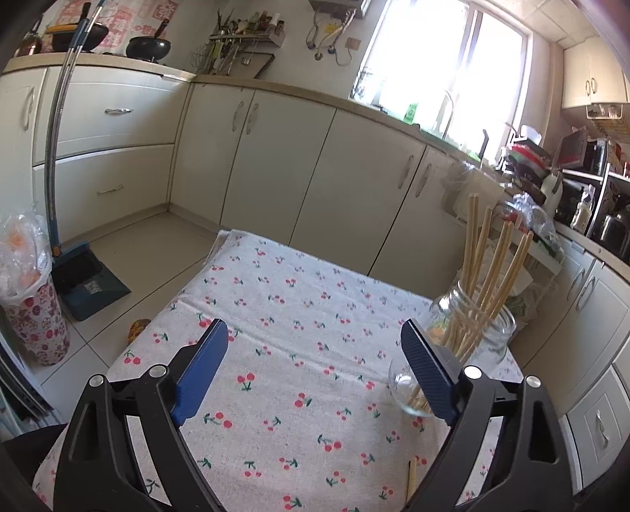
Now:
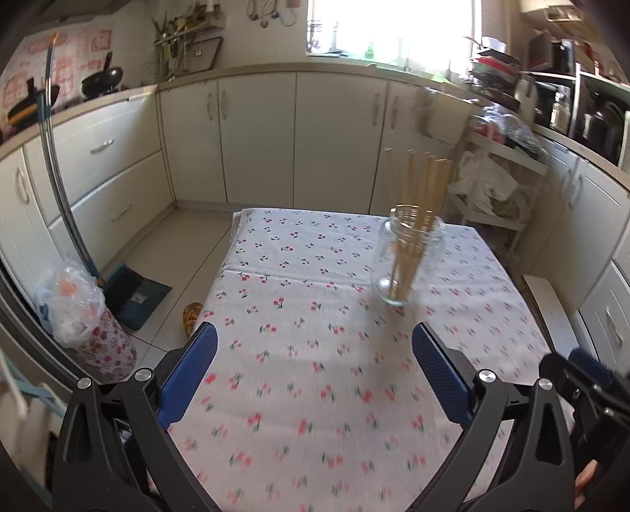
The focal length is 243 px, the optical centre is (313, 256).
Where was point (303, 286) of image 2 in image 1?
[289, 363]
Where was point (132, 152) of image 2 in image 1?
[144, 132]
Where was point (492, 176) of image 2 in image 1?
[507, 268]
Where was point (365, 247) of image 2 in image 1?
[380, 325]
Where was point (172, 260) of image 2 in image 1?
[142, 262]
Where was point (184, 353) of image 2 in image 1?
on the gripper
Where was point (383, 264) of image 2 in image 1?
hidden
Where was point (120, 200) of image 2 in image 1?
[114, 176]
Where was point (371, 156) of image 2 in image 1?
[385, 220]
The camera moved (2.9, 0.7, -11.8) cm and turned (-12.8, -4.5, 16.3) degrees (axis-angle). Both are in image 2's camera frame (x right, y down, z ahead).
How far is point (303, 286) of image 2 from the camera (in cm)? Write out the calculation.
In image 1: (289, 363)
Lens distortion: too large to triangulate
Depth by eye ≈ 33.0 cm
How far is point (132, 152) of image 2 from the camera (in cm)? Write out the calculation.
In image 1: (144, 132)
Lens distortion: too large to triangulate
Depth by eye ≈ 83.8 cm
